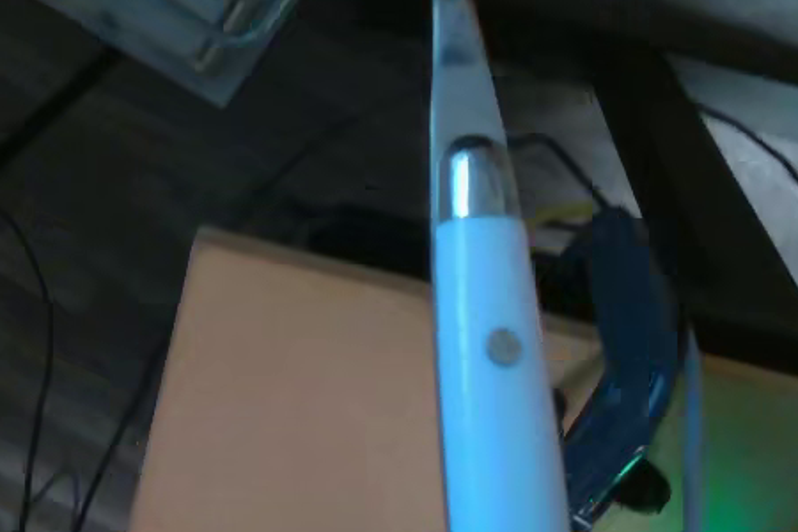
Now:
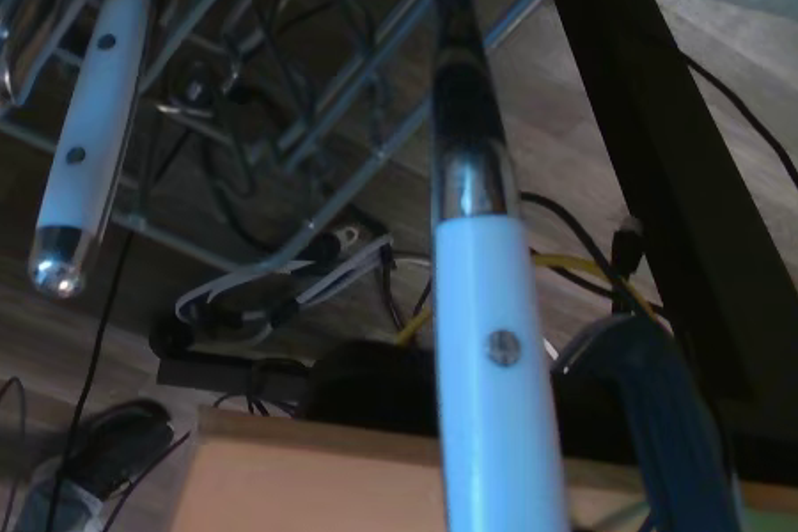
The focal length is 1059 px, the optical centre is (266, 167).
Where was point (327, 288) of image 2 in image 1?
hidden
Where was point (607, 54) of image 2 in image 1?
[641, 126]
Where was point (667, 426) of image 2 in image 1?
[618, 274]
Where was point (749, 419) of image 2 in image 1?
[710, 305]
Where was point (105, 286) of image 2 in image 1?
hidden
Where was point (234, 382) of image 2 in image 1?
hidden
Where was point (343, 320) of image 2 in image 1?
hidden
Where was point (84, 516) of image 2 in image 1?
out of view
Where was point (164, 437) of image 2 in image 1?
out of view
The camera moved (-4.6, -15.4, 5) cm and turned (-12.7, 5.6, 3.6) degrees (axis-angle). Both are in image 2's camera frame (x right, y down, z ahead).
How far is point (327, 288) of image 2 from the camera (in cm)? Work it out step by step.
Match in image 1: hidden, so can't triangulate
Estimated depth ≈ 149.9 cm
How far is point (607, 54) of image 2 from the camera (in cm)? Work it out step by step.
Match in image 1: (641, 126)
Lens distortion: small
Without the rotation = (641, 126) rotated by (12.7, -5.6, -3.6) degrees = (528, -131)
Disparity in y = -131 - 54 = -185 px
Pixels from centre = -131 - 167 = -298 px
Depth = (focal length · move down - pixels from centre · move ahead) / disparity = (1059 · (-15.4) - (-298) · 5) / (-185) = (-16308.6 - (-1490)) / (-185) = -14818.6 / (-185) = 80.1 cm
